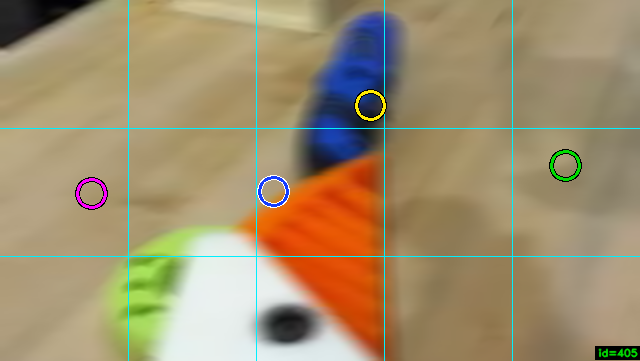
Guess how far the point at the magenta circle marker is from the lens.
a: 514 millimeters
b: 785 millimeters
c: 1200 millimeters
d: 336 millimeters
a
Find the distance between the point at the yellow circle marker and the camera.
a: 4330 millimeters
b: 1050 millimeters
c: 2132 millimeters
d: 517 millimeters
d
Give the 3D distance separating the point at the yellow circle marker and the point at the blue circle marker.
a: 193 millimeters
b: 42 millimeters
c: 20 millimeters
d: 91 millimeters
d
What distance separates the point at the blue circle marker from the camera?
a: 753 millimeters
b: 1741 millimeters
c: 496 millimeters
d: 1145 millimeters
c
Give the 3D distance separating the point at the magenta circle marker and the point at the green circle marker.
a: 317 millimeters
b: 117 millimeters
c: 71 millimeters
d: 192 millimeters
a
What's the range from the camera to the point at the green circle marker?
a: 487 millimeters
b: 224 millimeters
a
